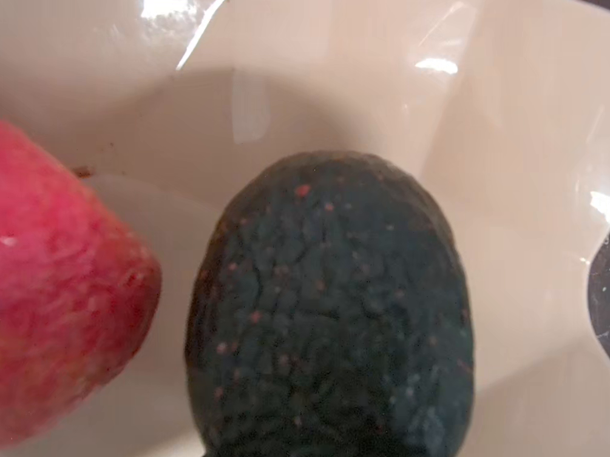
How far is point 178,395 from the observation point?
0.12 meters

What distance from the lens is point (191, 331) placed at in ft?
0.23

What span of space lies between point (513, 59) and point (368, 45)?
0.04m

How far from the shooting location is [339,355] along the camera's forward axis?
0.07 m

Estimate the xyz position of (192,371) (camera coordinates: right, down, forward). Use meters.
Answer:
(-0.019, 0.023, 0.071)

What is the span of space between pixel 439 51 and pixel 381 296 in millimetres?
65

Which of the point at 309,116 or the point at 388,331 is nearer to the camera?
the point at 388,331

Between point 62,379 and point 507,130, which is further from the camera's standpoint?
point 507,130

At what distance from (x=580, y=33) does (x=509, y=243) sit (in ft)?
0.16

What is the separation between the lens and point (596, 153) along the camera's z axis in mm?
96

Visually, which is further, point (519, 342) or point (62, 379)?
point (519, 342)

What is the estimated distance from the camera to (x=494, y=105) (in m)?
0.10

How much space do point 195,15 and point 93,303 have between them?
2.71 inches

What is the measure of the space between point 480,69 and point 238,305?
0.264 ft

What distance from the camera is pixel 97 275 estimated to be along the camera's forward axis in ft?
0.22

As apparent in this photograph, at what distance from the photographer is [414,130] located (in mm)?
112

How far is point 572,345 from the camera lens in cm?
10.7

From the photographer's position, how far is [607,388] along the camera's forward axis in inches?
4.00

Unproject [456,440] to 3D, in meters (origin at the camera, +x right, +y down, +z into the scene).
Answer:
(0.028, 0.037, 0.073)

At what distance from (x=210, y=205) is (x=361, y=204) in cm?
5.6

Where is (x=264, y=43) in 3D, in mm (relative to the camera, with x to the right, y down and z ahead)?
(-10, -43, 106)
